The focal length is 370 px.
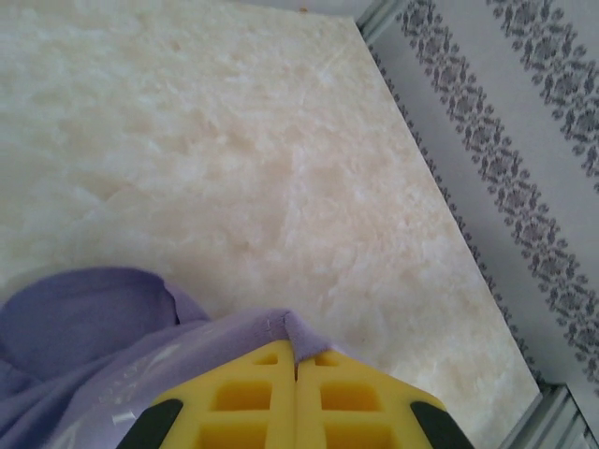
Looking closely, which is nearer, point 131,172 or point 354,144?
point 131,172

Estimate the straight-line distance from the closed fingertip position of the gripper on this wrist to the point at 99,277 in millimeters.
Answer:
263

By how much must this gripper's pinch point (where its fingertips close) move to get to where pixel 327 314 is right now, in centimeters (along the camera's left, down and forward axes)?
(-3.7, 6.4, 32.1)

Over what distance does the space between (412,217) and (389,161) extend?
95 millimetres

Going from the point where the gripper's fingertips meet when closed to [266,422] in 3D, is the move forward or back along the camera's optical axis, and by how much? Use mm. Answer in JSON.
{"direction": "back", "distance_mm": 35}

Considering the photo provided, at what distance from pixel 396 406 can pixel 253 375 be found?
0.028 m

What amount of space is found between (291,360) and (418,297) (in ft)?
1.505

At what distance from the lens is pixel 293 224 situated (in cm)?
43.5

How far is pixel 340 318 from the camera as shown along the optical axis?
422 millimetres

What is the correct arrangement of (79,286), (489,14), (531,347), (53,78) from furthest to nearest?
(531,347), (489,14), (53,78), (79,286)

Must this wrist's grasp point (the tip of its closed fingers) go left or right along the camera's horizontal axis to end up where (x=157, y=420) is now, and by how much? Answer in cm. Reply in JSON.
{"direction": "left", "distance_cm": 2.2}

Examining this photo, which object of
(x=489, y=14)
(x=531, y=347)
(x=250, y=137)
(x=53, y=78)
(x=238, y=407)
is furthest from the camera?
(x=531, y=347)

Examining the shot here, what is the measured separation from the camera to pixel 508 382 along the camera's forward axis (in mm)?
534

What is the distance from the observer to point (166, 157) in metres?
0.381

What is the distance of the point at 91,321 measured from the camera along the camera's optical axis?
0.292 meters

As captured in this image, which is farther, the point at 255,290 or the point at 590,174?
the point at 590,174

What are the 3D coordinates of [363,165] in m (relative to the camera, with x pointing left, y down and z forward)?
(-0.103, -0.091, 0.538)

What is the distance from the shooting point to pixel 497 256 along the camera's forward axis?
63.7 cm

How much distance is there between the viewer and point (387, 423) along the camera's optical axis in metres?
0.059

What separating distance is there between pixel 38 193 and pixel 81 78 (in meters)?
0.133

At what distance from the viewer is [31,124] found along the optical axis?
0.325 m

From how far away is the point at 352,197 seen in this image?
0.502 m

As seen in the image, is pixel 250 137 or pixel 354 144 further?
pixel 354 144

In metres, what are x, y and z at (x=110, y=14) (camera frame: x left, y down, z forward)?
(0.204, -0.239, 0.407)

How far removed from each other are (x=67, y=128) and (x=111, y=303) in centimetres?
17.1

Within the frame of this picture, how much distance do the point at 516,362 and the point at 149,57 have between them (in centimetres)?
66.1

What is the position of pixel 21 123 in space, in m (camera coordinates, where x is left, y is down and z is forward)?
(0.241, -0.093, 0.322)
